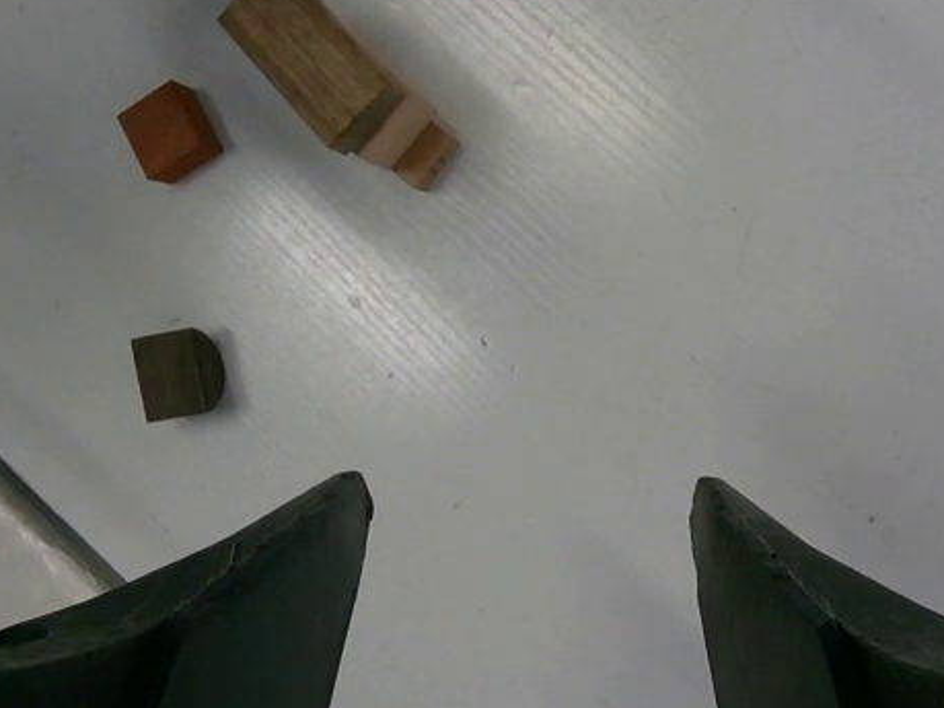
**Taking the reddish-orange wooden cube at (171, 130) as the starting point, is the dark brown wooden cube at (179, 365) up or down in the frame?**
down

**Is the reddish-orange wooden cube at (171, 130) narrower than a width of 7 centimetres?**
yep

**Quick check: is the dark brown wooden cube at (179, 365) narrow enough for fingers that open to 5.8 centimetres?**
yep

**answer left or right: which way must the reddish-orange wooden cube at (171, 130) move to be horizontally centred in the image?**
right

